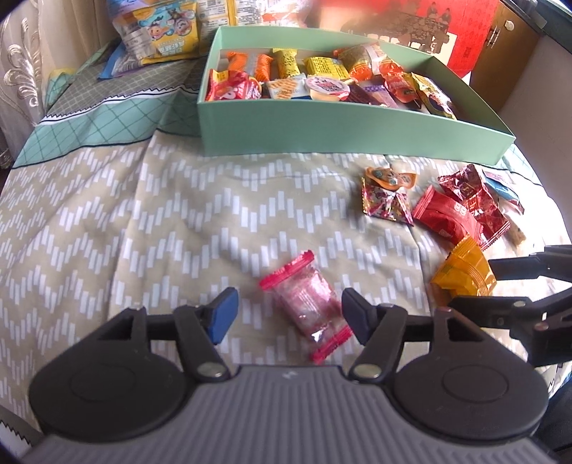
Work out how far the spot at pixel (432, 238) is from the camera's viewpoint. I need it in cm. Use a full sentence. Looking through the camera, the spot at pixel (432, 238) is about 21.0 cm away.
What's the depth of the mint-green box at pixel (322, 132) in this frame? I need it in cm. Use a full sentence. The z-distance from the camera to the mint-green box at pixel (322, 132) is 22.3 cm.
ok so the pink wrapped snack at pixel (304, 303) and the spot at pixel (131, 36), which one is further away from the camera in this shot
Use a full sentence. Out of the pink wrapped snack at pixel (304, 303) and the spot at pixel (131, 36), the one further from the camera is the spot at pixel (131, 36).
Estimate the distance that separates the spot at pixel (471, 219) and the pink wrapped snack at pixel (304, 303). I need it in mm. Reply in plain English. Straight-line distance, the spot at pixel (471, 219) to the pink wrapped snack at pixel (304, 303): 181 mm.
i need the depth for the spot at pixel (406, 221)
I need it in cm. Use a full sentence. In this image, the depth of the spot at pixel (406, 221) is roughly 21.3 cm.
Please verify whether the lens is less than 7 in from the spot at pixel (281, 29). nope
